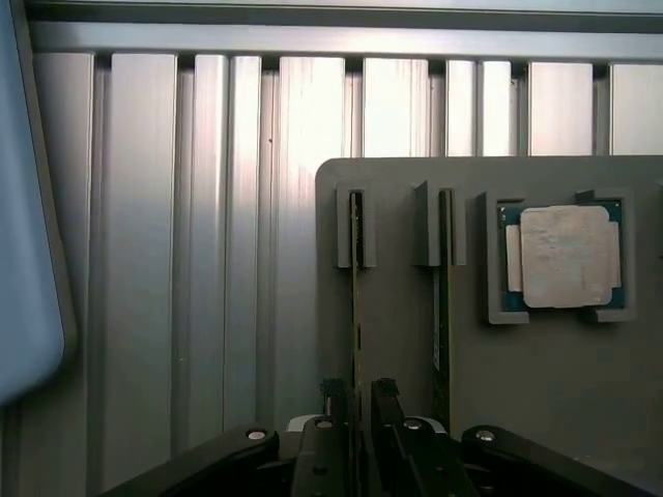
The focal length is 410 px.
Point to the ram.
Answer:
[355, 300]

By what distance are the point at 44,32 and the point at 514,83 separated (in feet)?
0.74

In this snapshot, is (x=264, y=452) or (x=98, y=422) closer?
(x=264, y=452)

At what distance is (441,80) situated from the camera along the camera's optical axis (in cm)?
20.0

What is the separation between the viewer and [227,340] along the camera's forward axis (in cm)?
19.1

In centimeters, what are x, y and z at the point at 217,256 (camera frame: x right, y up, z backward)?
(-5.3, -0.1, -19.2)

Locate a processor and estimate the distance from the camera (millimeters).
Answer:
[564, 258], 172 millimeters

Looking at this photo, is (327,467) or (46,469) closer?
(327,467)

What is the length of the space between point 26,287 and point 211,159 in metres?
0.09

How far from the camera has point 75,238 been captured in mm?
190

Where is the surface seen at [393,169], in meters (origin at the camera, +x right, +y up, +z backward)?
(0.029, 0.039, -0.187)

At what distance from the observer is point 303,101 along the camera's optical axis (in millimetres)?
194

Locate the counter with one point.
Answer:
(188, 259)

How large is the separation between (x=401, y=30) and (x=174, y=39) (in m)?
0.11

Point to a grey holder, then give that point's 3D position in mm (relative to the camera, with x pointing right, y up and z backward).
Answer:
[400,331], at (32, -35, -184)

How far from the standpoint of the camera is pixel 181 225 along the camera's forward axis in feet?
0.63

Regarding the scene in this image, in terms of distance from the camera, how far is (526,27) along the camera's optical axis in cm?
19.6

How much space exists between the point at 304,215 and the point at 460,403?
0.11 metres

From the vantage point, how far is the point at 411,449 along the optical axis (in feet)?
0.30

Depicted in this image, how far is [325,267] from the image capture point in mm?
187

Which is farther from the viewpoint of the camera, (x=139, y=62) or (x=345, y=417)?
(x=139, y=62)
